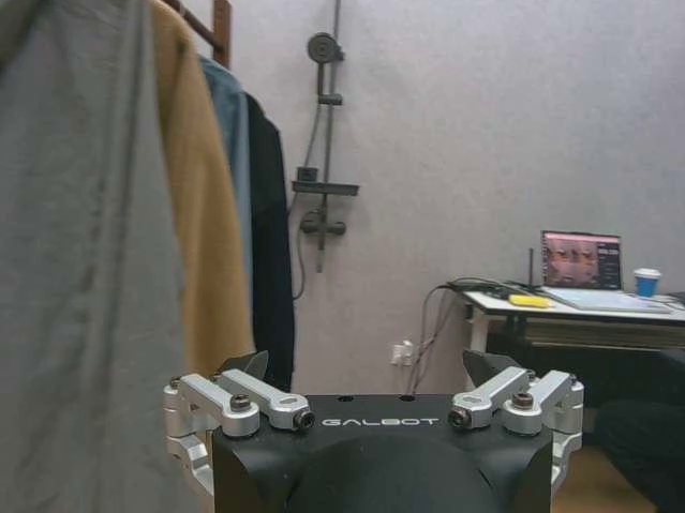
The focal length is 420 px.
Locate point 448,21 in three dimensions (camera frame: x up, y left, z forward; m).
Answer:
(0.975, -0.441, 1.757)

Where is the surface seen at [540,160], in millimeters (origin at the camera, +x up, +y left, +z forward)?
(416, -857, 1820)

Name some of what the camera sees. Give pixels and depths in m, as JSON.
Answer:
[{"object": "rack post", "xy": [222, 27], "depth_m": 1.024}]

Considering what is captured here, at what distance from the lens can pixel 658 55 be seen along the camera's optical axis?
5.833 ft

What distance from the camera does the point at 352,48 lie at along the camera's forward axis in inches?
69.53

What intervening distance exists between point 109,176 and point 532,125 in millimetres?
1855

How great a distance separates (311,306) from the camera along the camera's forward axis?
1.878 metres

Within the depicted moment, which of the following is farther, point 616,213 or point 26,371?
point 616,213

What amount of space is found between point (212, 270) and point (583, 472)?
1903 millimetres

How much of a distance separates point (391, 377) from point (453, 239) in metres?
0.682

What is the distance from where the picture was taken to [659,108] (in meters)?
1.802

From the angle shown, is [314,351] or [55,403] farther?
[314,351]

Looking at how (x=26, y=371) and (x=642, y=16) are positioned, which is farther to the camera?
(x=642, y=16)

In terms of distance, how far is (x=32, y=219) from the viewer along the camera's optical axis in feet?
1.121

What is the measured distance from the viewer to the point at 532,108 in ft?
5.895

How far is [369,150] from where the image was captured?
5.939 ft

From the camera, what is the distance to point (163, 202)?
321mm

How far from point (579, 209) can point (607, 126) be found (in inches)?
14.46
